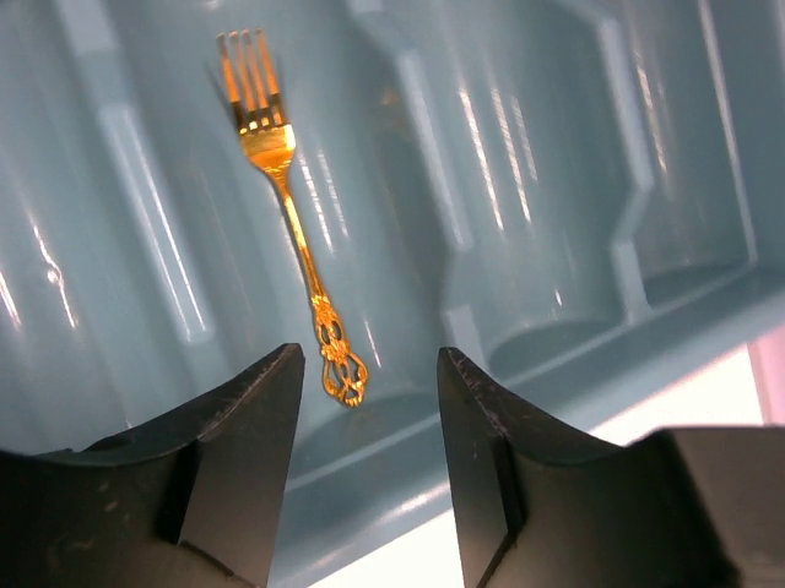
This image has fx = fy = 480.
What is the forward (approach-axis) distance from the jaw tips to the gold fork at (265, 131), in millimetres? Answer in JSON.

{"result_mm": 146}

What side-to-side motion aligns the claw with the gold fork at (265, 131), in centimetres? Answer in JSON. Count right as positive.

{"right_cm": -5.9}

